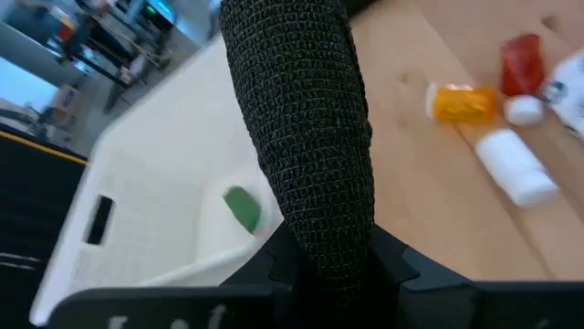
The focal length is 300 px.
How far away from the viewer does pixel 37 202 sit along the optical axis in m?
1.86

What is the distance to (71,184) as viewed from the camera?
208.5 cm

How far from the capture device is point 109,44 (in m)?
3.80

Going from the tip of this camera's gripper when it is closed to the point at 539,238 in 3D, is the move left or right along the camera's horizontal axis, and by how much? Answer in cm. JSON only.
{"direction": "right", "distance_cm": 22.4}

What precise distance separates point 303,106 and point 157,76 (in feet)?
14.26

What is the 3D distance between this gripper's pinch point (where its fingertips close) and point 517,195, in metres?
0.26

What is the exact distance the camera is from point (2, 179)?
1.78 meters

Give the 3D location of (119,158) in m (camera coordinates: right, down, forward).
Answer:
(-0.296, -0.015, 0.495)

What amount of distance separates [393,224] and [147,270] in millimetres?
386

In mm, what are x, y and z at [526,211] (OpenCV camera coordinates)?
(233, 44, 294)

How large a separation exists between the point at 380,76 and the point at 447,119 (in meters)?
0.15

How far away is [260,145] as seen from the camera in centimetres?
7.9

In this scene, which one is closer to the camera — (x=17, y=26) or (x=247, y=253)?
(x=247, y=253)

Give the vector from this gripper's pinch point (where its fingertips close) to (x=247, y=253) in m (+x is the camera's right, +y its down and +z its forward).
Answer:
(-0.043, 0.042, 0.100)

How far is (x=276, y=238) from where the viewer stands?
0.262ft

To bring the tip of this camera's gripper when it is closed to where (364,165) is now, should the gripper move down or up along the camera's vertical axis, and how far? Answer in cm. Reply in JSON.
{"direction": "up", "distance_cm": 2.0}

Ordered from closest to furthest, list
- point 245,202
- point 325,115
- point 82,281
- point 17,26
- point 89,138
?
1. point 325,115
2. point 82,281
3. point 245,202
4. point 17,26
5. point 89,138

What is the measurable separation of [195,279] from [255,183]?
30.6 centimetres

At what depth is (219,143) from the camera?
51.3 centimetres

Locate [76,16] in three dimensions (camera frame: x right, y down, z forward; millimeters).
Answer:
(-2558, -1765, 3423)

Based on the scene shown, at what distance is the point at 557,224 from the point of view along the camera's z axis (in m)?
0.28

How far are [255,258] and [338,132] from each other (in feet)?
0.12

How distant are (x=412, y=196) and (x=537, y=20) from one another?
278 millimetres

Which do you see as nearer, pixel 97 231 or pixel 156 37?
pixel 97 231

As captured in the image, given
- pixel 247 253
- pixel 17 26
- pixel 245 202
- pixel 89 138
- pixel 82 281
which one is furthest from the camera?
pixel 89 138

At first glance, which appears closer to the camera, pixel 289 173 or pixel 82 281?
pixel 289 173

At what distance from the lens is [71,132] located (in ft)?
13.46
